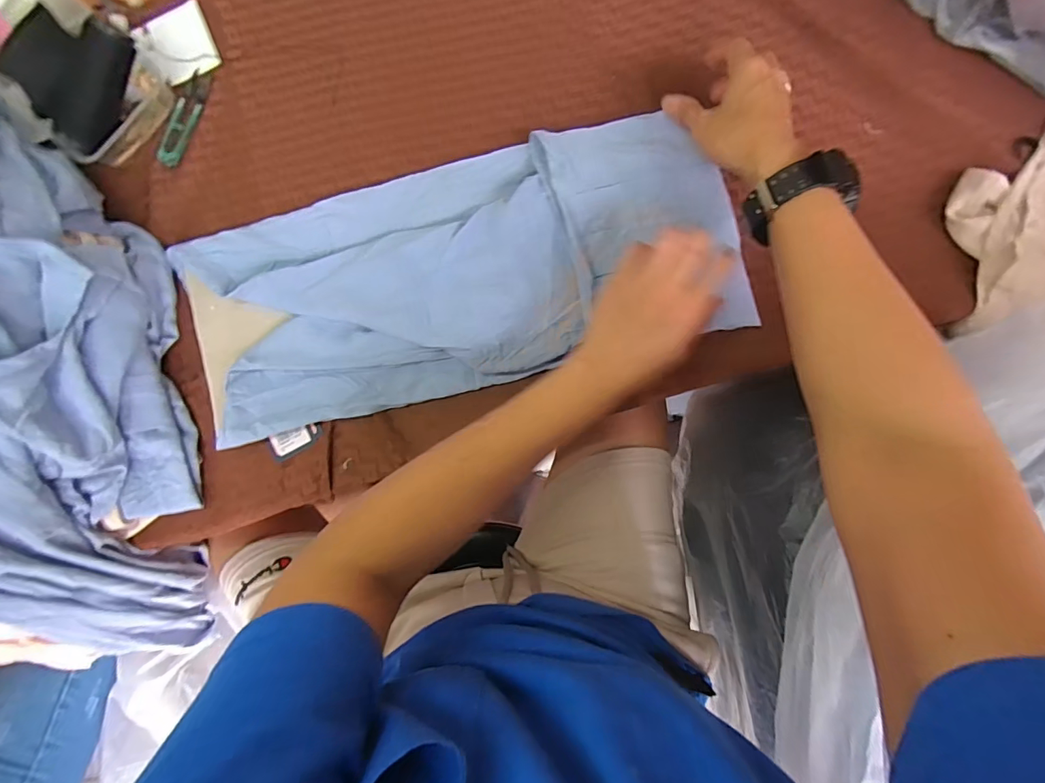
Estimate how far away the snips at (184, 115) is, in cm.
46.3
